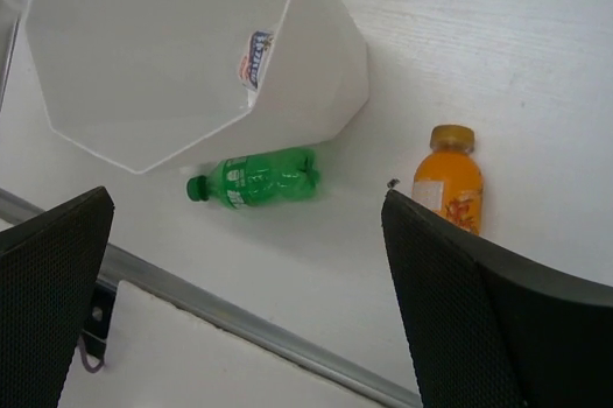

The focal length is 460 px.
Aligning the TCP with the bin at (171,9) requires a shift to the left.
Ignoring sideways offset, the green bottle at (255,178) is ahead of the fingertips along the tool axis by 20.7 centimeters.
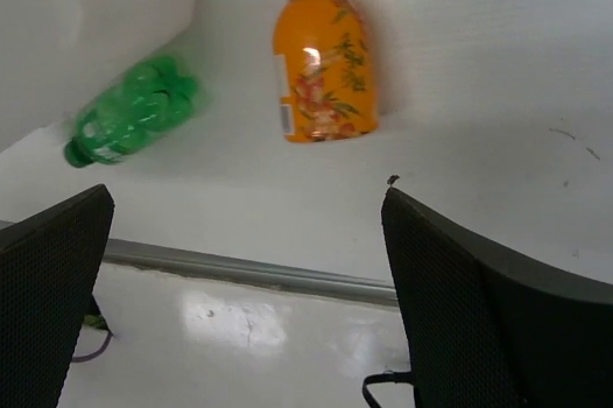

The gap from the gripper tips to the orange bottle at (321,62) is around 14.0 centimeters.
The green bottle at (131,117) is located 24.6 centimeters from the end effector's fingertips.
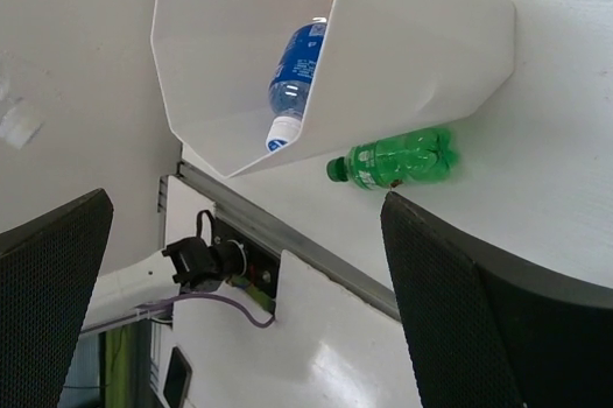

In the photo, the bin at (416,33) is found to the right of the gripper.
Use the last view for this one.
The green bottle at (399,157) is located 37.0 centimeters from the end effector's fingertips.
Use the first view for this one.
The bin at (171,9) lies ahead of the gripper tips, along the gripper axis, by 27.7 centimeters.
